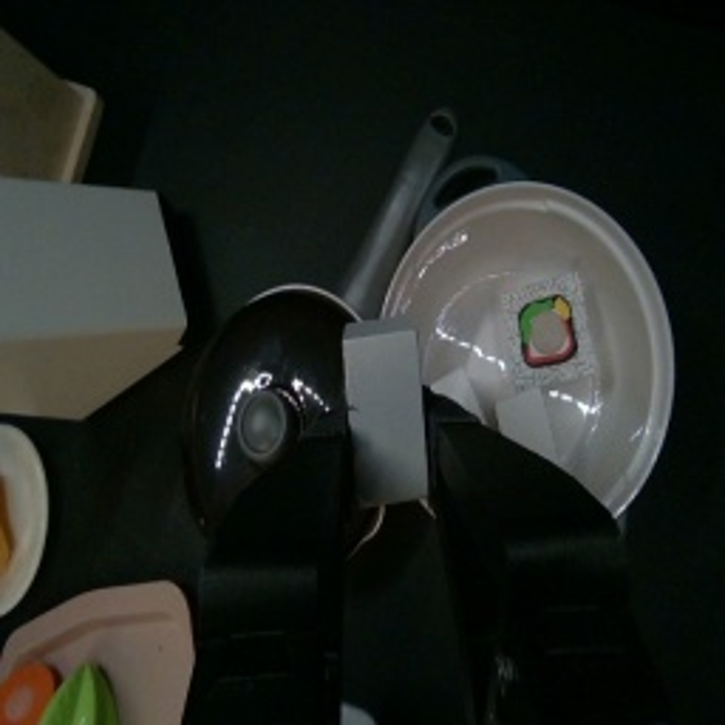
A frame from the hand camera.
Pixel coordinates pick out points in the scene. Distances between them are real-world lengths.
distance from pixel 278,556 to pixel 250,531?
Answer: 0.8 cm
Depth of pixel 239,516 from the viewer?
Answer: 8.2 cm
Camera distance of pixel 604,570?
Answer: 7.1 cm
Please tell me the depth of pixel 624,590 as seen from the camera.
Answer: 7.1 cm
